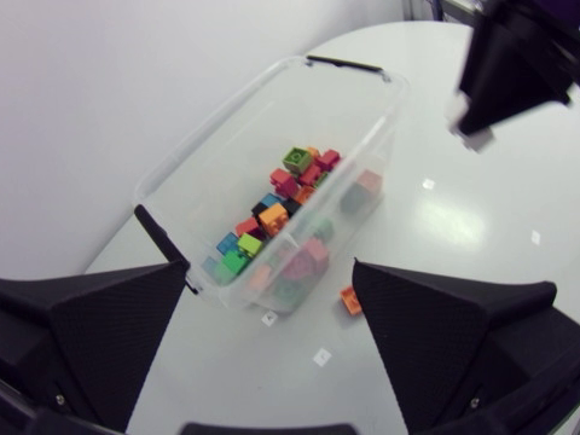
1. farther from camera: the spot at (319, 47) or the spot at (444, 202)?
spot at (319, 47)
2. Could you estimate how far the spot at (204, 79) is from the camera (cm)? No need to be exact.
52
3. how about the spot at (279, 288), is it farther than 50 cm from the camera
No.
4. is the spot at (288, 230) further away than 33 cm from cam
No.
